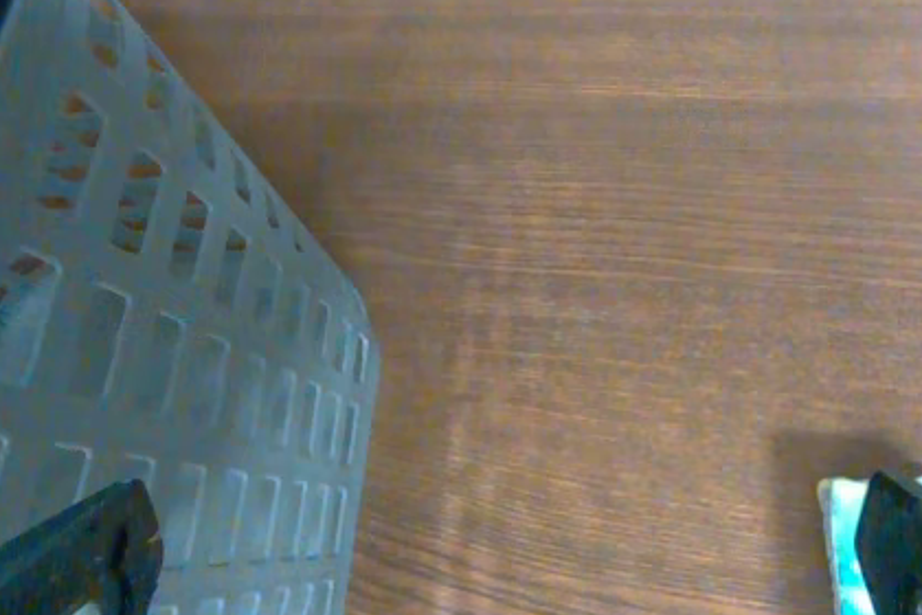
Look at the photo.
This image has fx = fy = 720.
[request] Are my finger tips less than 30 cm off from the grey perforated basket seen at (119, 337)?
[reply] Yep.
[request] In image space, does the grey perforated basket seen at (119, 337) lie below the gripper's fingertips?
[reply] Nope.
